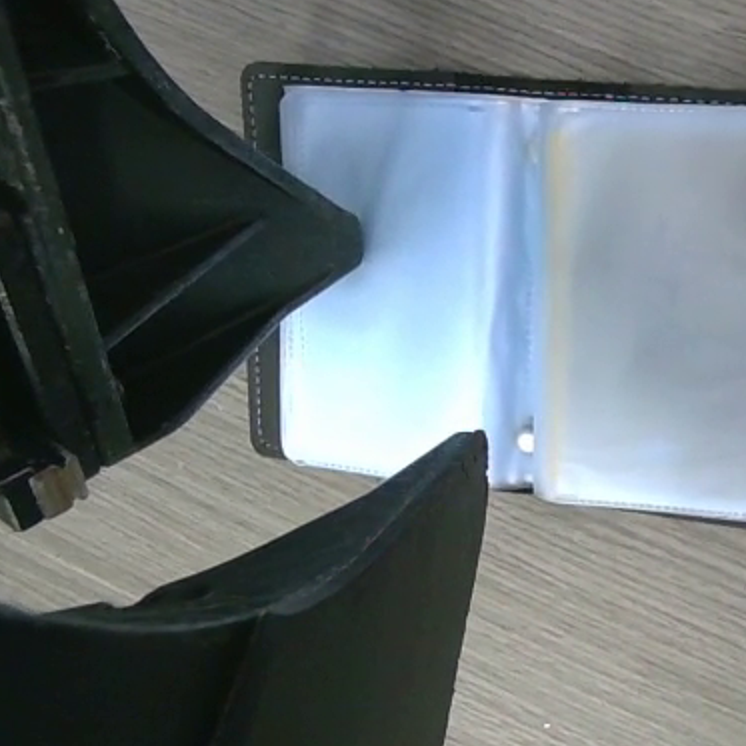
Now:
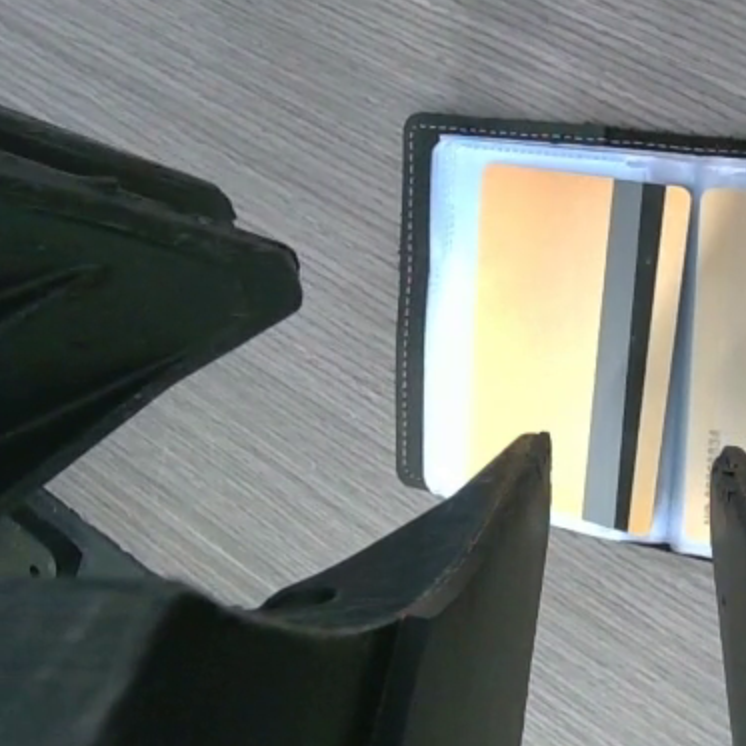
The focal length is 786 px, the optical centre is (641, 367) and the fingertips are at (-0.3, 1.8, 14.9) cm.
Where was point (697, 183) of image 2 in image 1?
[545, 126]
